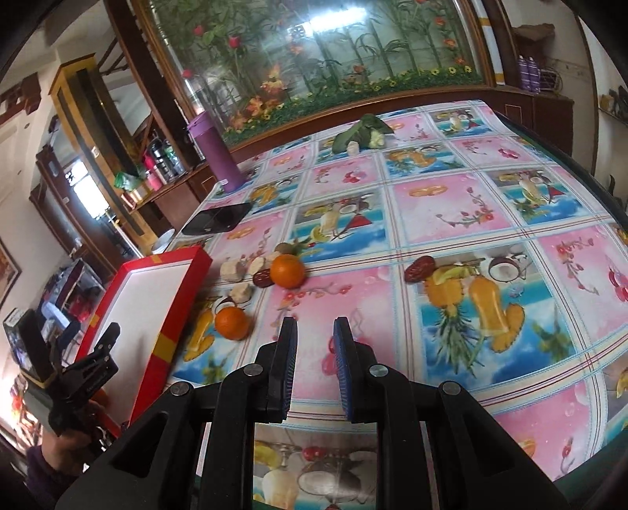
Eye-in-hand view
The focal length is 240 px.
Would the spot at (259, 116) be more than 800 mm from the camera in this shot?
yes
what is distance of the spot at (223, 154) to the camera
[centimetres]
52.3 cm
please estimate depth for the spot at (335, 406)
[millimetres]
144 mm
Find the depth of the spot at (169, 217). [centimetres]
162.8 cm
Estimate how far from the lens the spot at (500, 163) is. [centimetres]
26.8 cm
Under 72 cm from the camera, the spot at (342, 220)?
yes
